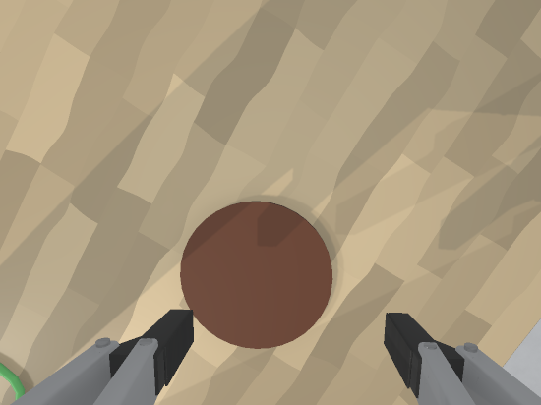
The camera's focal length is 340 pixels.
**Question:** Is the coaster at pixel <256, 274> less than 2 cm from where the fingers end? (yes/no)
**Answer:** No.

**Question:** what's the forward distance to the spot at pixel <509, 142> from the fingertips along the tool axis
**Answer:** ~4.1 cm.

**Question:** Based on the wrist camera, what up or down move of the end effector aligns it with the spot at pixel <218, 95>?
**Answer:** Up: 11.2 cm.

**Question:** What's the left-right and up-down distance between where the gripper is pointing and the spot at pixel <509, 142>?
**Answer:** Right: 12.0 cm / up: 8.8 cm.

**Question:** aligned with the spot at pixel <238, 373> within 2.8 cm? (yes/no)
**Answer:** No.

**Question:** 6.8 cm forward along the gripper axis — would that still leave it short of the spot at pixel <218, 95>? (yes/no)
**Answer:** No.

